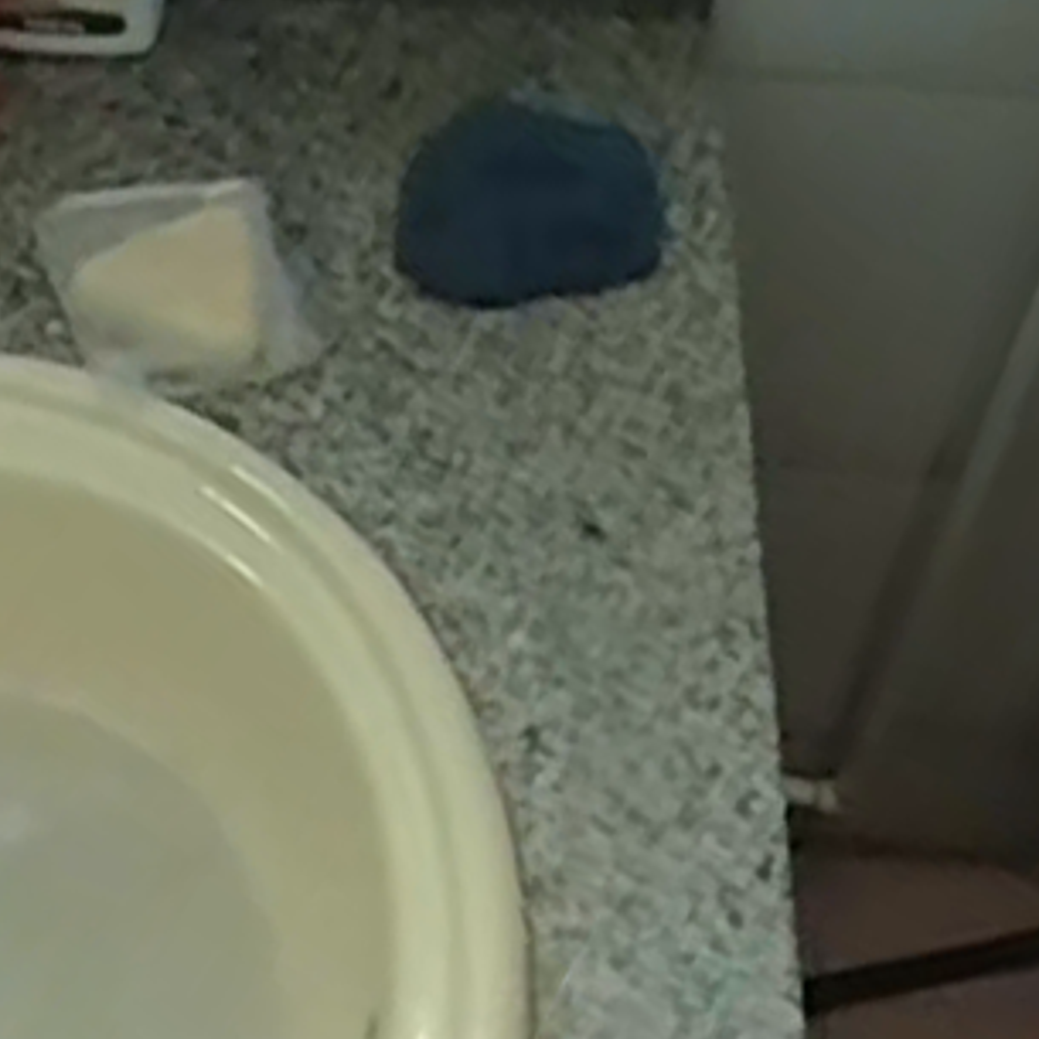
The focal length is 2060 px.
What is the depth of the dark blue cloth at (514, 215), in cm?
92.1
